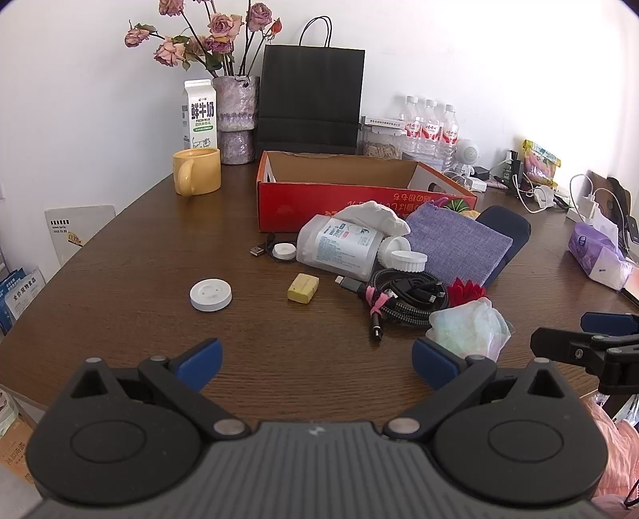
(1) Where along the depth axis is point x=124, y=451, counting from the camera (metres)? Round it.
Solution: 0.04 metres
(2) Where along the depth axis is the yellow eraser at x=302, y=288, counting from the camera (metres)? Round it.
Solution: 0.28 metres
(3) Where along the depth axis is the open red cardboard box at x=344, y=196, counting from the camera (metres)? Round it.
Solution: 0.38 metres
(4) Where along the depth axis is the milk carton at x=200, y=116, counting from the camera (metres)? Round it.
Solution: 0.61 metres
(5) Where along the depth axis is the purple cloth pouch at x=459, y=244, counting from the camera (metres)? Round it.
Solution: 0.31 metres
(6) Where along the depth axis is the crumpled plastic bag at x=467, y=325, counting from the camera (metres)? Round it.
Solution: 0.19 metres
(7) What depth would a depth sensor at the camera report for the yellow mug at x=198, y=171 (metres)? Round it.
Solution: 0.50 metres
